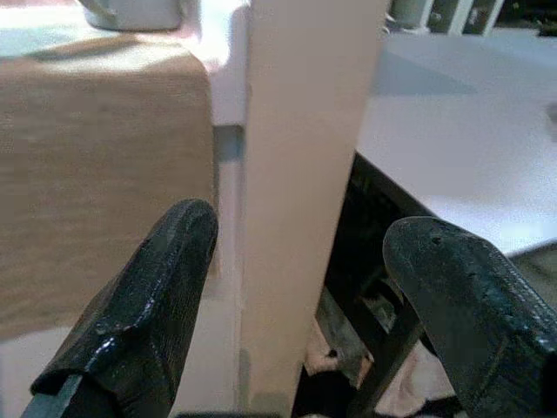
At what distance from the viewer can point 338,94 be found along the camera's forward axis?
0.246 metres

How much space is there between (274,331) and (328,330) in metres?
0.317

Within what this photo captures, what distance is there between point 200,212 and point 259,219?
0.658ft

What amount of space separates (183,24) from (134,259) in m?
0.270

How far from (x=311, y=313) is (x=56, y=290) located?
0.862ft

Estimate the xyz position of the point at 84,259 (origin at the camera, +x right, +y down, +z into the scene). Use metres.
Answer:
(-0.138, 0.038, 0.251)

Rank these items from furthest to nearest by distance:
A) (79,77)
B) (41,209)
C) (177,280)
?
(41,209), (79,77), (177,280)

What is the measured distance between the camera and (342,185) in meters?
0.305

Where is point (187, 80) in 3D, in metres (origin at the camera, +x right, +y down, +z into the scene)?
(-0.052, -0.071, 0.200)

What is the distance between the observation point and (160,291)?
6.3cm

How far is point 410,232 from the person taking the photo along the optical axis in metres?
0.091

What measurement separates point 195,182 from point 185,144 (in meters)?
0.031

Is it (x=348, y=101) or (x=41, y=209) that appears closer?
(x=41, y=209)

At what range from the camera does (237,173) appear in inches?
10.34

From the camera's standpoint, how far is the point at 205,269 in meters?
0.093

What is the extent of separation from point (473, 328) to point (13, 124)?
216 millimetres

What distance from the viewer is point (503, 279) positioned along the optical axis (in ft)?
0.210

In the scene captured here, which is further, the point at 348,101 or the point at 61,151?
the point at 348,101

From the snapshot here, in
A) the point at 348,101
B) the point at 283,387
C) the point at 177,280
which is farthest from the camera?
the point at 283,387

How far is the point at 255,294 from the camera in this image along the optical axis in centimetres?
35.5

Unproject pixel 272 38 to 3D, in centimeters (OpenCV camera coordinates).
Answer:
(-0.3, -9.8, 20.7)

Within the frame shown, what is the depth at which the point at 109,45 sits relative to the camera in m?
0.198

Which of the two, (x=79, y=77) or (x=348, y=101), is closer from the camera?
(x=79, y=77)
